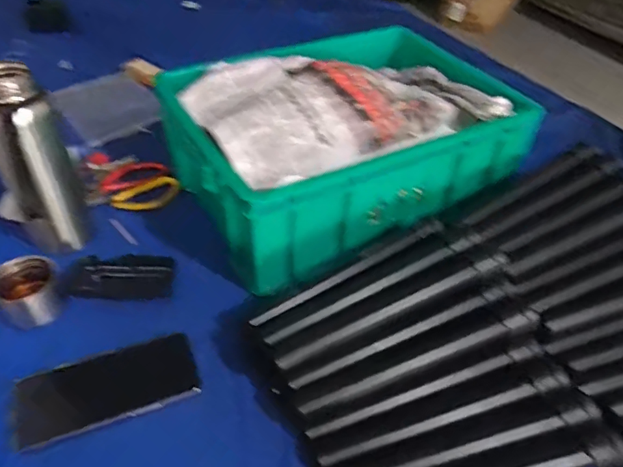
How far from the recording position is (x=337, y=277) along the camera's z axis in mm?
543

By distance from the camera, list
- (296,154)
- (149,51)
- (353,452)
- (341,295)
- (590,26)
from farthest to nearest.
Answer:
(590,26), (149,51), (296,154), (341,295), (353,452)

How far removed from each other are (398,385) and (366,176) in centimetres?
20.7

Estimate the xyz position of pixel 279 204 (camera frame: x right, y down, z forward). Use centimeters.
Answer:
(-3.2, -2.9, 50.7)

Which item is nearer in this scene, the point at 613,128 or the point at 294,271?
the point at 294,271

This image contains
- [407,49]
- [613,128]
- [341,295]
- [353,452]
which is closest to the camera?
[353,452]

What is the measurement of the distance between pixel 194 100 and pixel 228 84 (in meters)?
0.05

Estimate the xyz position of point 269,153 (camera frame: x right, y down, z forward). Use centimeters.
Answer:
(-4.5, -8.5, 54.8)

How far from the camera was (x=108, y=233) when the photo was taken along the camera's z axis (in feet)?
2.09

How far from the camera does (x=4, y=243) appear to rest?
616 millimetres

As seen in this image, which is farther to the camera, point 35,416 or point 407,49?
point 407,49

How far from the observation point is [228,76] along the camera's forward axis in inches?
25.53

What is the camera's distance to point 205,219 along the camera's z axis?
2.252 feet

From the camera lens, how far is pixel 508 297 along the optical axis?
513 mm

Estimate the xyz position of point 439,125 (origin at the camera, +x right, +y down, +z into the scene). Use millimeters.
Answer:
(159, -135, 640)

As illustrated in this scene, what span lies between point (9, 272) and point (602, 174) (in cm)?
67.5

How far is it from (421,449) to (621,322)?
0.27 metres

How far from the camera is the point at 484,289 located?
514mm

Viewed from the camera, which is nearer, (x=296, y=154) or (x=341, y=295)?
(x=341, y=295)

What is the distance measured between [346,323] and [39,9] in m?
1.02

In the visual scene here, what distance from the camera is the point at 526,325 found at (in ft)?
1.62

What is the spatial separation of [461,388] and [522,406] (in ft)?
0.18

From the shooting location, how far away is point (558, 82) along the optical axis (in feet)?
6.30
